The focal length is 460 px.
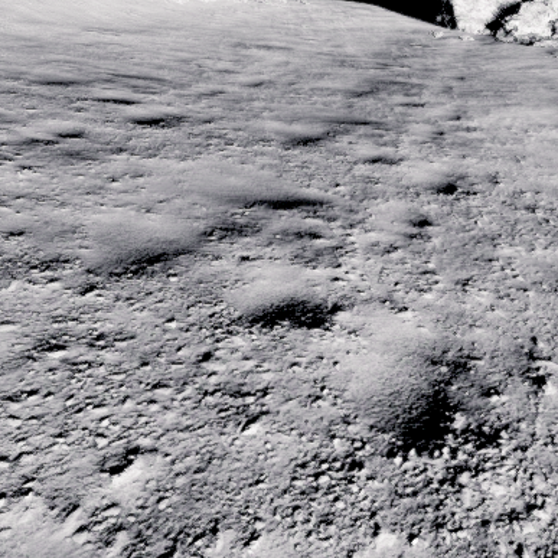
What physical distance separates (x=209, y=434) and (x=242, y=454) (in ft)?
0.60

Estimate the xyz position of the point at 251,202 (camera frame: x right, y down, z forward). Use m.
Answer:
(-0.26, -0.72, 4.54)

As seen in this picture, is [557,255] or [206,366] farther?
[557,255]

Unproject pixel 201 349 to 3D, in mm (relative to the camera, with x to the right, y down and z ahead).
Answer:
(-432, 401, 2541)

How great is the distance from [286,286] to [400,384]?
1.10 metres

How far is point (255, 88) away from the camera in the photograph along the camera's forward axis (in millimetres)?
9884

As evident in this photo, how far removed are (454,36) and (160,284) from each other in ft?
61.4

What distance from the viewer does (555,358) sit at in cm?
290

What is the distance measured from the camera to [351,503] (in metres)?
1.83

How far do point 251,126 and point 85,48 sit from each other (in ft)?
19.6

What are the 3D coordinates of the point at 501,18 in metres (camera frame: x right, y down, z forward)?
(8.61, -10.01, 18.70)

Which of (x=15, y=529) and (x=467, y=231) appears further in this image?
(x=467, y=231)

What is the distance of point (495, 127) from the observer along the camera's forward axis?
883cm

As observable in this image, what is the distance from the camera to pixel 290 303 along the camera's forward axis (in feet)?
10.1

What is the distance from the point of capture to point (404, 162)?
21.3 feet

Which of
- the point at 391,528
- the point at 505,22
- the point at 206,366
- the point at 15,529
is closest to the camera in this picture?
the point at 15,529

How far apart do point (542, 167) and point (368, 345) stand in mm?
5657

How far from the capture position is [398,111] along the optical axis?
30.5 feet

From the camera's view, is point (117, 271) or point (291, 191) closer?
point (117, 271)

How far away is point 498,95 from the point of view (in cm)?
1091

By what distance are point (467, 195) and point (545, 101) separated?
666 cm

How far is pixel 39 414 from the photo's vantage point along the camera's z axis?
201 cm

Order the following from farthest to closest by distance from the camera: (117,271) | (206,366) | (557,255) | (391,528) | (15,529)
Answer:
(557,255)
(117,271)
(206,366)
(391,528)
(15,529)
